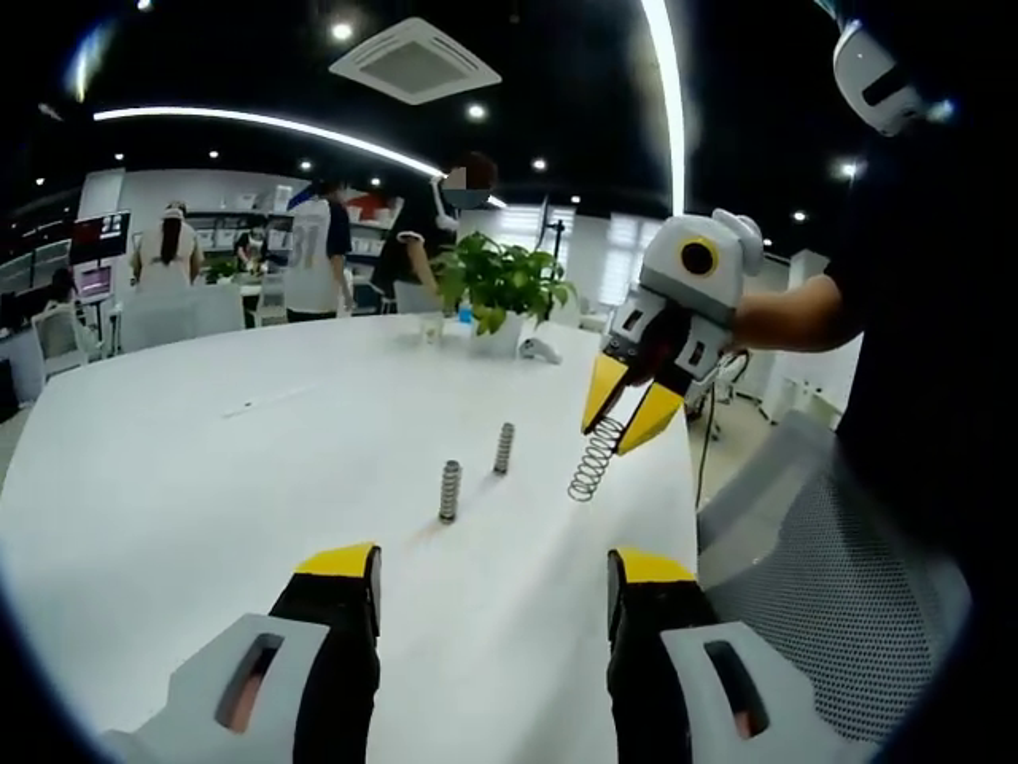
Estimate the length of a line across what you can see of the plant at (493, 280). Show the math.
Real span ≈ 34.1 cm
Endpoints: (441, 291), (561, 266)
Apparent span = √((561 - 441)² + (291 - 266)²) = 123 px
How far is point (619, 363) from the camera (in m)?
0.190
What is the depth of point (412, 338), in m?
0.981
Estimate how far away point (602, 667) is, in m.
0.153
